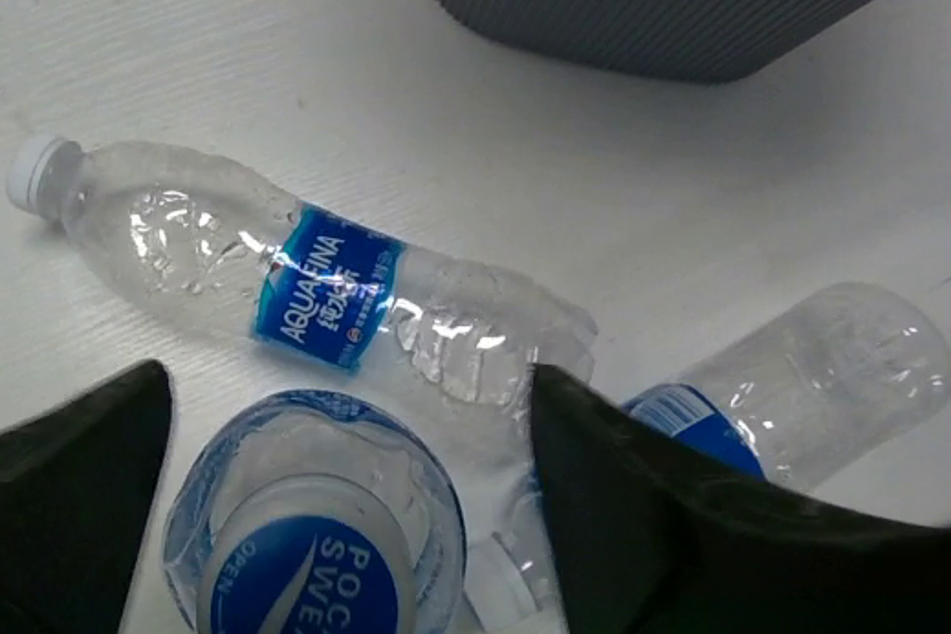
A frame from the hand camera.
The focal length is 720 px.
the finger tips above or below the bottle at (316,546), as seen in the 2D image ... Above.
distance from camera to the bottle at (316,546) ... 10 cm.
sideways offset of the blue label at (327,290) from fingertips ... Left: 1 cm.
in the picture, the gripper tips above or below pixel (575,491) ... Above.
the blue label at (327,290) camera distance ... 25 cm.
